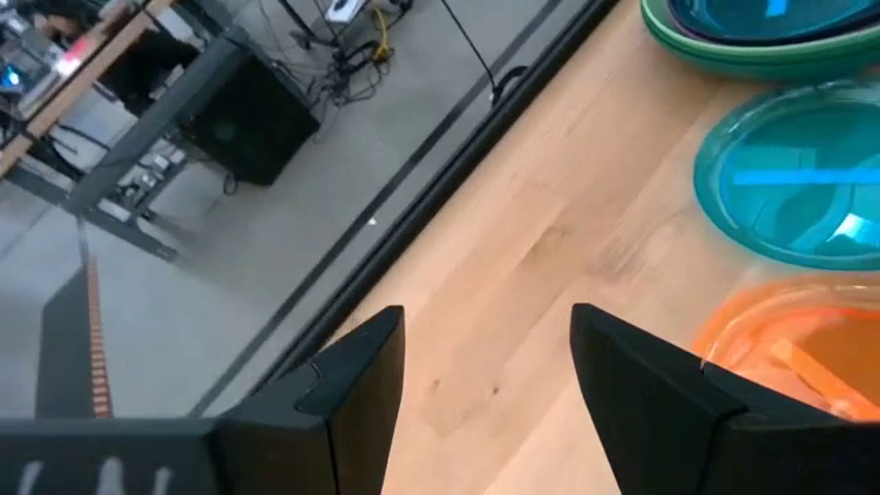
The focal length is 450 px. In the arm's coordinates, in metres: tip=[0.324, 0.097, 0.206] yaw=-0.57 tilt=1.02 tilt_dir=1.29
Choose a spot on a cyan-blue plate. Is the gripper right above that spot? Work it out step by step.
Cyan-blue plate: at (787, 167)
Where the gripper would land: (609, 468)
Gap right in the picture: about 0.161 m
Gap up in the picture: about 0.182 m
Picture right, in the arm's axes = (cos(yaw), sin(yaw)) = (cos(-0.57), sin(-0.57)) = (0.842, -0.540)
Picture up, in the arm's axes = (-sin(yaw), cos(yaw)) = (0.540, 0.842)
Move = gap right * picture right + gap up * picture up = 0.161 * (0.842, -0.540) + 0.182 * (0.540, 0.842) = (0.234, 0.066) m
New position = tip + move = (0.324, 0.097) + (0.234, 0.066) = (0.558, 0.163) m
Length of the move = sqrt(0.234^2 + 0.066^2) = 0.243 m
Lined up (within 0.02 m)? 0.243 >= 0.02, so no
